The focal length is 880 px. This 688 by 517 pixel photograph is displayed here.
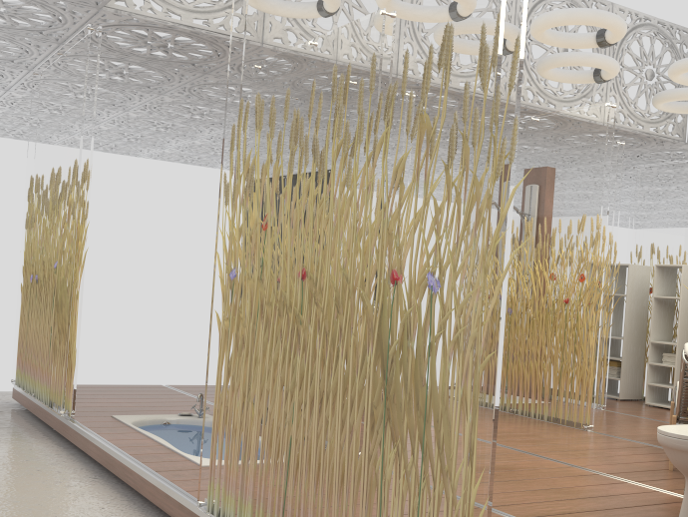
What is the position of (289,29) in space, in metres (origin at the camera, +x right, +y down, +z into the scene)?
(-0.20, -0.84, 3.31)

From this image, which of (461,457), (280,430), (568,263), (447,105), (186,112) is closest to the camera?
(461,457)

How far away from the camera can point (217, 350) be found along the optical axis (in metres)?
3.67

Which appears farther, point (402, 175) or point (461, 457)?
point (402, 175)

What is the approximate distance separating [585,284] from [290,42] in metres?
4.37

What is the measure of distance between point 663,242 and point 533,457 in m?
4.74

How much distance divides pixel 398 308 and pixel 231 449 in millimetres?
1266

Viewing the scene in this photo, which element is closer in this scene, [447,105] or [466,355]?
[466,355]

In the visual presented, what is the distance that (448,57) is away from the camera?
2.42 metres

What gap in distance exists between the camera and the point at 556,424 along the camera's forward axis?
7114 millimetres

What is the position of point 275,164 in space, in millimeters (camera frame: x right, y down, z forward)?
(-252, -349, 3320)

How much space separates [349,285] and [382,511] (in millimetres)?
699

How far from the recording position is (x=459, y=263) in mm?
2298

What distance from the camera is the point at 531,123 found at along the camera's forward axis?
7.71 meters

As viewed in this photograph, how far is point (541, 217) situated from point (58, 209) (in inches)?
152

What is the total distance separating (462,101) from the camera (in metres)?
2.35

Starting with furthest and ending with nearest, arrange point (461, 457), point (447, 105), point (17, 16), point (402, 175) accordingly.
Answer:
point (17, 16)
point (402, 175)
point (447, 105)
point (461, 457)

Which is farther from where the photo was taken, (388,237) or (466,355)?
(388,237)

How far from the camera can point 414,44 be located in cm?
257

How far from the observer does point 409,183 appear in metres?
2.53

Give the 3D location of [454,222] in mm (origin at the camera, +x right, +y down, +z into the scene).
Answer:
(292, -96, 2334)

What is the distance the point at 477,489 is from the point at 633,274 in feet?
25.2

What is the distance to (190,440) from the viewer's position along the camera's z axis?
5.60 m
